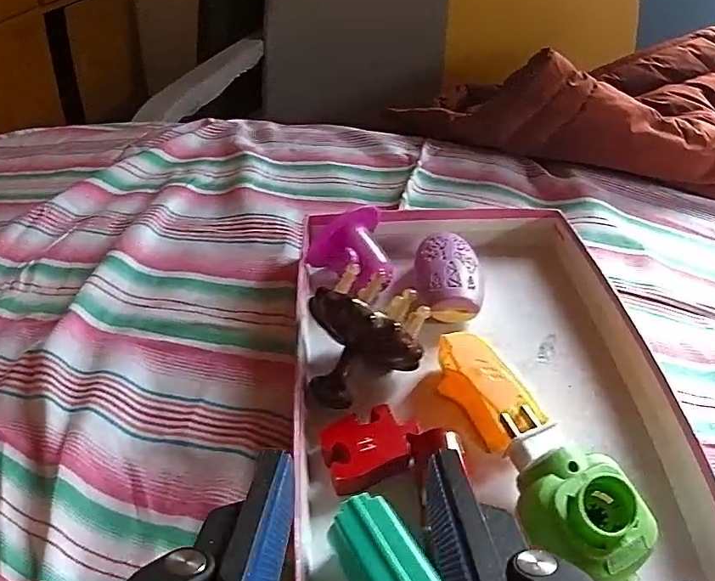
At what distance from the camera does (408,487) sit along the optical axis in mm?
229

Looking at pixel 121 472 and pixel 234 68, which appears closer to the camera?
pixel 121 472

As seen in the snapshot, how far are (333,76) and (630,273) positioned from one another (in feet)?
2.74

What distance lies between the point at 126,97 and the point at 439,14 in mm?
899

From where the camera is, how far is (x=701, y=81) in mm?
558

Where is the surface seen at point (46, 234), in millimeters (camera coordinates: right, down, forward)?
(-286, -56, 419)

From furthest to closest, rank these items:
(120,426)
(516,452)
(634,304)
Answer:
(634,304) → (120,426) → (516,452)

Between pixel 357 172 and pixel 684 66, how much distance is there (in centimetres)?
53.5

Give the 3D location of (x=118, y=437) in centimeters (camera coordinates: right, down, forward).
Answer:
(-13.1, 7.9, 25.5)

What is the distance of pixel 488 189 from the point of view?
45.2 centimetres

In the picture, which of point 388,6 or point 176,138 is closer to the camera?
point 176,138

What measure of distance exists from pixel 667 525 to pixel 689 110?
531 millimetres

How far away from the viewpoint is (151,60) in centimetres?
137.0

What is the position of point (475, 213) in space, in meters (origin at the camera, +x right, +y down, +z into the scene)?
(0.085, -0.056, 0.369)

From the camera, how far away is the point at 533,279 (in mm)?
349

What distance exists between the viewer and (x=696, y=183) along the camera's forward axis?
0.46 meters

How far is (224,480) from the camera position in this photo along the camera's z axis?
0.755ft

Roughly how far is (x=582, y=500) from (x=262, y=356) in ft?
0.64

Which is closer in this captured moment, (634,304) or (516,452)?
(516,452)

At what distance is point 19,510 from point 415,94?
99.0 cm

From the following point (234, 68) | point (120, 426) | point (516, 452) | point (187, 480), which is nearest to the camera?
point (516, 452)

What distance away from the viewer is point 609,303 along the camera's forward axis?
298mm

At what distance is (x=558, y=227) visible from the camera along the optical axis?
0.36m
